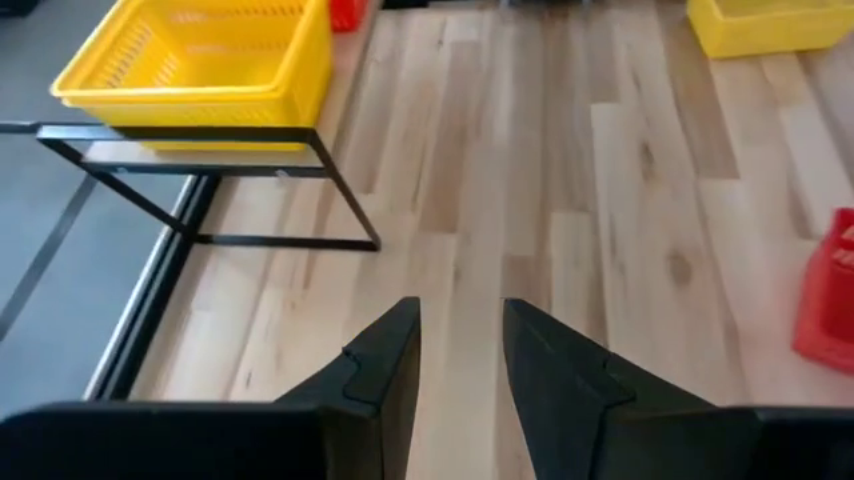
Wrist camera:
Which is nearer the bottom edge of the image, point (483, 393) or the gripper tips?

Point (483, 393).

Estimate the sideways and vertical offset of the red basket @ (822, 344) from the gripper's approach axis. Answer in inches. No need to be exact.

Right: 11 in, down: 5 in.

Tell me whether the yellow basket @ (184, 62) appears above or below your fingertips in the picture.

Above.

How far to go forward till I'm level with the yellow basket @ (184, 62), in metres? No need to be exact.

0.28 m.

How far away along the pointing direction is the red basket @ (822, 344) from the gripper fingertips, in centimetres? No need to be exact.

17 cm.

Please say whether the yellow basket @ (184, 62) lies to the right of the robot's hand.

No.

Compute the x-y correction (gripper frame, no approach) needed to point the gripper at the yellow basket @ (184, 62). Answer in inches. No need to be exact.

Left: 8 in, up: 3 in.

